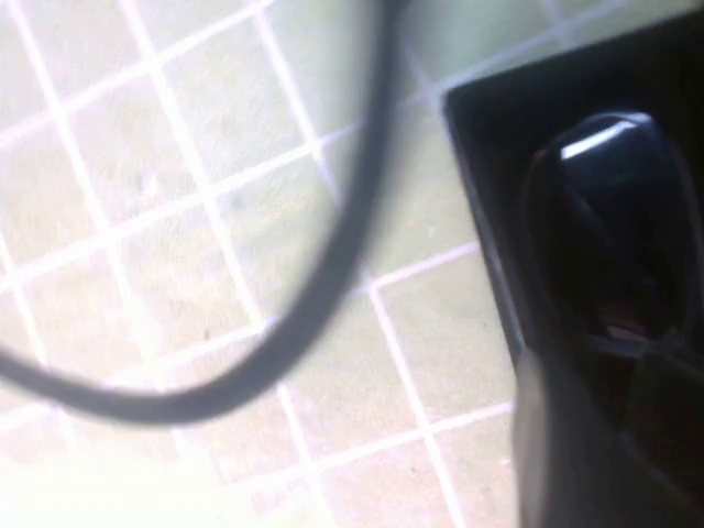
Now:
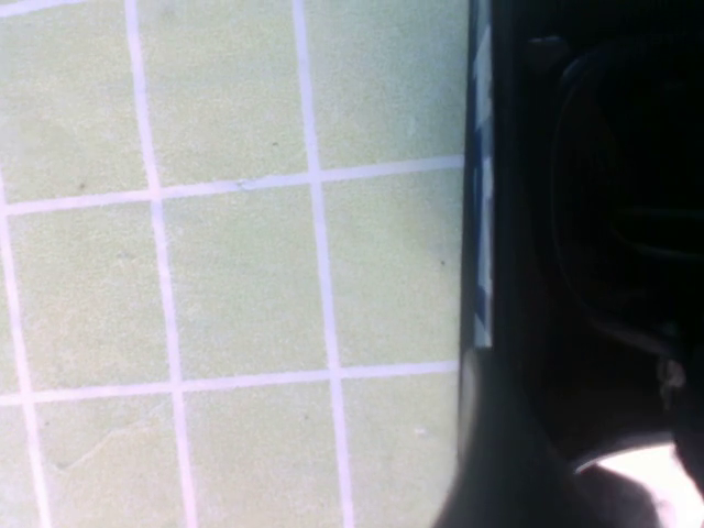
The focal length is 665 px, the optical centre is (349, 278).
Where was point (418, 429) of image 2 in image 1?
[502, 459]
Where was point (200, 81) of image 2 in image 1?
[272, 240]
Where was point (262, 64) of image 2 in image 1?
[312, 216]
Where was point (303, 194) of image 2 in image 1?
[365, 300]
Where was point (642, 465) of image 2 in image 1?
hidden
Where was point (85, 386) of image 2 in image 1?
[243, 484]
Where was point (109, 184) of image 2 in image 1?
[225, 329]
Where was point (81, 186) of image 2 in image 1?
[206, 335]
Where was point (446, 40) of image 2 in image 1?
[439, 162]
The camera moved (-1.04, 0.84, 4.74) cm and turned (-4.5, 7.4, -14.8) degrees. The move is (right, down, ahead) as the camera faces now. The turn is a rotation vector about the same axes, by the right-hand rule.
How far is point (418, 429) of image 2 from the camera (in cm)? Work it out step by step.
Match in image 1: (502, 459)
Lens distortion: small
Without the rotation = (502, 459) rotated by (4.5, -7.4, 14.8) degrees = (370, 423)
Shift in x = 370 - 418 = -48 px
Pixels from centre = 370 - 349 = 21 px
Depth = (focal length × move right - pixels from centre × move ahead) / shift = (665 × (-1.04) - 21 × 4.74) / (-48) = (-691.6 - 99.54) / (-48) = -791.14 / (-48) = 16.5 cm
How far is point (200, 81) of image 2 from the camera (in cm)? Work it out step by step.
Match in image 1: (272, 240)
Lens distortion: small
Without the rotation = (272, 240) rotated by (4.5, -7.4, 14.8) degrees = (203, 156)
Shift in y = 156 - 81 = 75 px
Pixels from centre = 156 - 278 = -122 px
Depth = (focal length × move down - pixels from centre × move ahead) / shift = (665 × 0.84 - (-122) × 4.74) / 75 = (558.6 - (-578.28)) / 75 = 1136.88 / 75 = 15.2 cm
